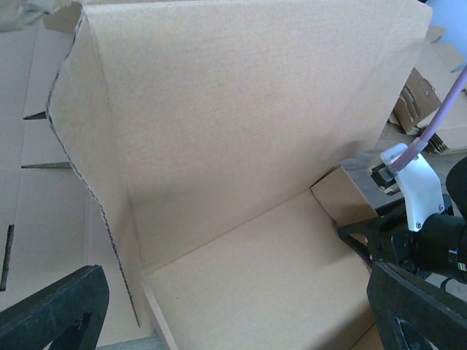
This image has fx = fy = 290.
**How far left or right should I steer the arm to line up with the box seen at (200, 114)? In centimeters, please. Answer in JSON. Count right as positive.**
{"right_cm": -2.1}

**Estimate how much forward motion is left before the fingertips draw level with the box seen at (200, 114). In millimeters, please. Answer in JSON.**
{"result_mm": 91}

